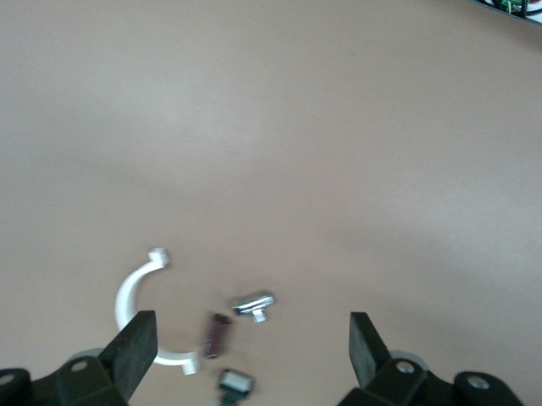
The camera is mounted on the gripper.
The gap between the jaw tips and the white curved clip is about 414mm.
